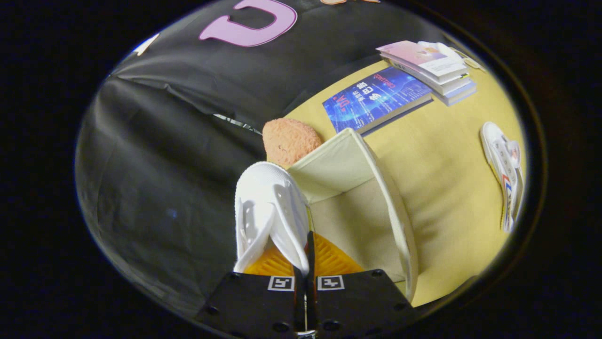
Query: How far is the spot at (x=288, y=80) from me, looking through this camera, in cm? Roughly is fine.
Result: Approx. 49 cm
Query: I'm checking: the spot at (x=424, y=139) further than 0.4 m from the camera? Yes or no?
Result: No
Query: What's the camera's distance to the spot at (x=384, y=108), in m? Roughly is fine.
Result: Approx. 0.27 m
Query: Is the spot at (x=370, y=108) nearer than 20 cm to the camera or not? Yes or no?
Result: No
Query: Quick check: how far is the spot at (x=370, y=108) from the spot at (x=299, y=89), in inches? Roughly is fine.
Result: Approx. 15 in
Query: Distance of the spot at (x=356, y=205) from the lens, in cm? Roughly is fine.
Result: Approx. 28 cm
